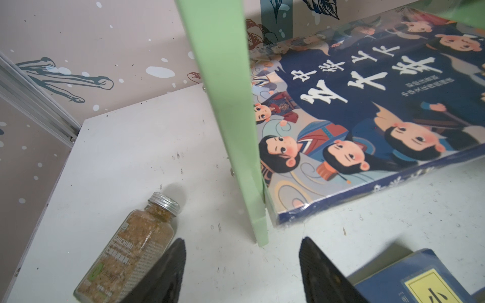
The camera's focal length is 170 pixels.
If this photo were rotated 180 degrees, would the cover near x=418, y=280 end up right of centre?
no
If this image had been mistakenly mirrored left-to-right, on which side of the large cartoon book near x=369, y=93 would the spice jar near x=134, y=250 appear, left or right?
right
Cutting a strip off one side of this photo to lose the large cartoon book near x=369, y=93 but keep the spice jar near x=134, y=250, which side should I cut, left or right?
right
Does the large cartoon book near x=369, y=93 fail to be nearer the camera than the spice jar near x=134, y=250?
no
